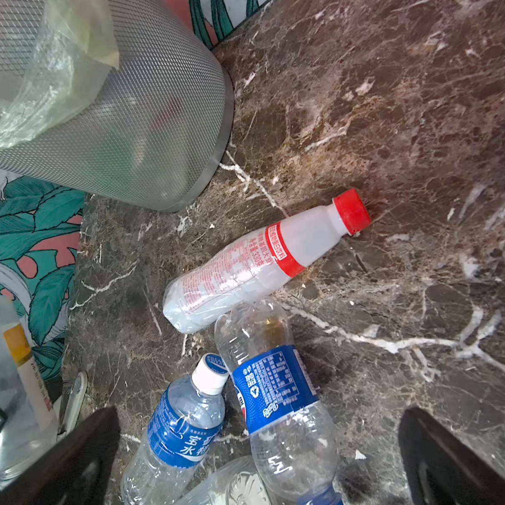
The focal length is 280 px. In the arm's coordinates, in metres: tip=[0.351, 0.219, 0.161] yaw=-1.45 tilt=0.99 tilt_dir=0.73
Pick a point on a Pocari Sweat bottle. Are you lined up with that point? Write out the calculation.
Pocari Sweat bottle: at (185, 423)
Going straight down, the gripper lands at: (388, 384)
Gap right in the image ≈ -0.153 m
Gap up in the image ≈ -0.035 m
Image right, in the arm's axes = (cos(yaw), sin(yaw)) = (cos(-1.45), sin(-1.45)) = (0.121, -0.993)
Image up, in the arm's axes = (-sin(yaw), cos(yaw)) = (0.993, 0.121)
Move = gap right · image right + gap up · image up = -0.153 · (0.121, -0.993) + (-0.035) · (0.993, 0.121) = (-0.053, 0.148) m
Target = tip + move = (0.351, 0.219) + (-0.053, 0.148) = (0.298, 0.367) m
Length of the move = √((-0.053)² + 0.148²) = 0.157 m
Lined up (within 0.02 m)? 0.157 ≥ 0.02, so no
